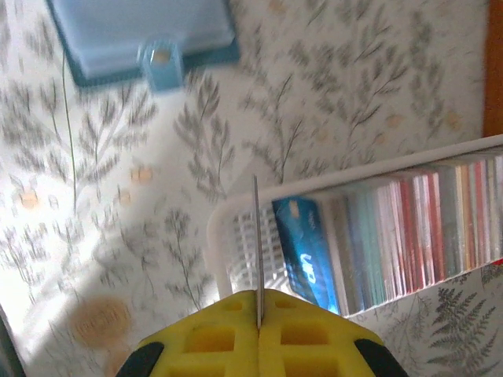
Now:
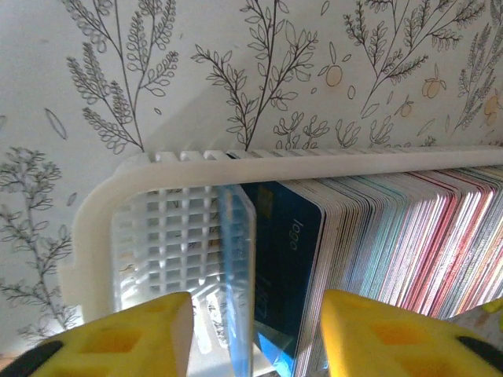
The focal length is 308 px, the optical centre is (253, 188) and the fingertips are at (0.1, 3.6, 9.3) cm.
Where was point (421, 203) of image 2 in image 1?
[380, 188]
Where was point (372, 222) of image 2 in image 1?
[351, 204]
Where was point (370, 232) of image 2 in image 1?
[353, 210]
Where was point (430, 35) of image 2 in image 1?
[377, 93]
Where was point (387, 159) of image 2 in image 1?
[356, 171]
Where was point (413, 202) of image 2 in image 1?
[374, 188]
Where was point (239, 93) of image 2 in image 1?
[269, 158]
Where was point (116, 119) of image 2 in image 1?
[211, 186]
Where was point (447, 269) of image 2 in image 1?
[431, 230]
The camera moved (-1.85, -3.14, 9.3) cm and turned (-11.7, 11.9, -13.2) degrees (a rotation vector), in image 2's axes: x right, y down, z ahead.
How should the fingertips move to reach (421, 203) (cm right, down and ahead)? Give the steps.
Same point in image 1: (380, 188)
Lens distortion: small
With the camera's turn undone = (380, 188) rotated by (11.7, -11.9, 13.2) degrees = (315, 147)
Disparity in x = 315 - 421 = -106 px
Pixels from centre = 315 - 253 = 62 px
Depth = (focal length × move right - pixels from centre × move ahead) / disparity = (308 × (-1.85) - 62 × 9.3) / (-106) = (-569.8 - 576.6) / (-106) = -1146.4 / (-106) = 10.8 cm
Right of the camera = (x - centre x) × depth / focal length = (421 - 253) × 10.8 / 308 = 5.9 cm
Down from the camera = (y - centre y) × depth / focal length = (203 - 188) × 10.8 / 308 = 0.5 cm
Offset = (right, down, depth) - fingertips = (5.9, 0.5, 10.8) - (0.1, 3.6, 9.3) = (5.8, -3.1, 1.5) cm
Between the fingers? no
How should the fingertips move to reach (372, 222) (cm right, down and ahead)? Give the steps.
Same point in image 1: (351, 204)
Lens distortion: small
With the camera's turn undone = (351, 204) rotated by (11.7, -11.9, 13.2) degrees = (286, 156)
Disparity in x = 286 - 372 = -86 px
Pixels from centre = 286 - 253 = 33 px
Depth = (focal length × move right - pixels from centre × move ahead) / disparity = (308 × (-1.85) - 33 × 9.3) / (-86) = (-569.8 - 306.9) / (-86) = -876.7 / (-86) = 10.2 cm
Right of the camera = (x - centre x) × depth / focal length = (372 - 253) × 10.2 / 308 = 3.9 cm
Down from the camera = (y - centre y) × depth / focal length = (222 - 188) × 10.2 / 308 = 1.1 cm
Offset = (right, down, depth) - fingertips = (3.9, 1.1, 10.2) - (0.1, 3.6, 9.3) = (3.8, -2.5, 0.9) cm
Between the fingers? no
